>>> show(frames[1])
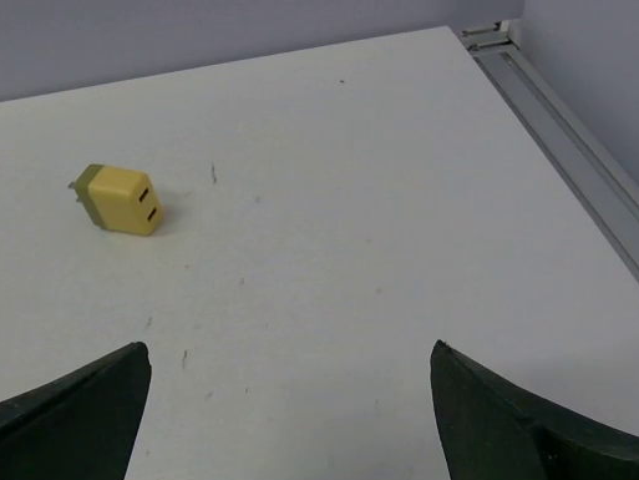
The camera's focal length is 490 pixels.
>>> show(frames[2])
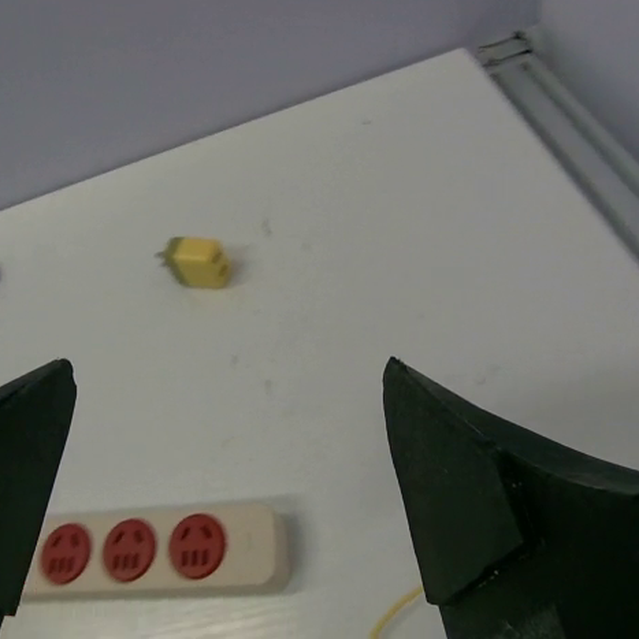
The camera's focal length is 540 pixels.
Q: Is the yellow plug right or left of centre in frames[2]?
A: left
